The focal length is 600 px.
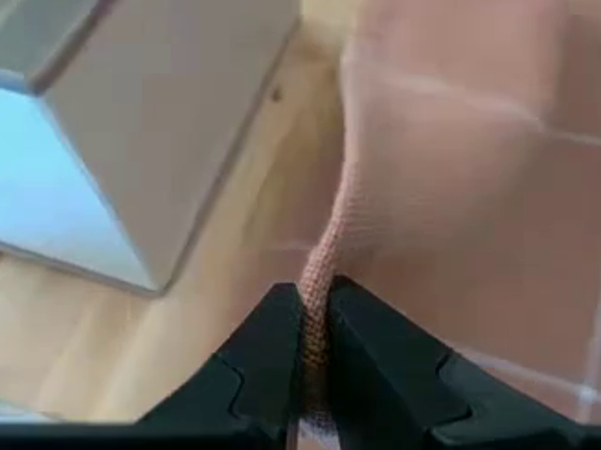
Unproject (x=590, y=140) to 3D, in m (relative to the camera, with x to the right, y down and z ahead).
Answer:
(0.200, -0.059, 0.421)

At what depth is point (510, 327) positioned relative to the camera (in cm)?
36.0

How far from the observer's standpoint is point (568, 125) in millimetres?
430

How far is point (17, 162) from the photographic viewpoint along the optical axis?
0.938 ft

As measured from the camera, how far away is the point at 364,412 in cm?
7.8

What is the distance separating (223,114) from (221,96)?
15 mm

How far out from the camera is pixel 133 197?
0.322 meters

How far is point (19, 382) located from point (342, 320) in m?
0.382

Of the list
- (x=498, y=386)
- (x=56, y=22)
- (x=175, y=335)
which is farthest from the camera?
(x=56, y=22)

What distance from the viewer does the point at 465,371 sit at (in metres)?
0.072

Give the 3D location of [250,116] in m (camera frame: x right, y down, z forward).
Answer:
(-0.040, -0.087, 0.473)

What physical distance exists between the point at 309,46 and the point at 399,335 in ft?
1.545

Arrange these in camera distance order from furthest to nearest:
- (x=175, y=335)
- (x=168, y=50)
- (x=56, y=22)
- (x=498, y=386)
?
(x=56, y=22), (x=175, y=335), (x=168, y=50), (x=498, y=386)

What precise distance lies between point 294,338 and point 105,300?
37.1 cm

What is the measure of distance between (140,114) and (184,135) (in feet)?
0.190

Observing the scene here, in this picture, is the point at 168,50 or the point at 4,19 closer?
the point at 168,50

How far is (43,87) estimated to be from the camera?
228mm

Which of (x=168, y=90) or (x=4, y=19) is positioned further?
(x=4, y=19)

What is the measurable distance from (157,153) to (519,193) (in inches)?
9.41

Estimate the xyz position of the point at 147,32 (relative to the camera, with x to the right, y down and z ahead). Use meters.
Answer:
(-0.076, -0.095, 0.287)

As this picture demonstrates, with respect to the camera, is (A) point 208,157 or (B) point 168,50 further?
(A) point 208,157

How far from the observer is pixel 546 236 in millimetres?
388

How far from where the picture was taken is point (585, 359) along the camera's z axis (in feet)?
1.136
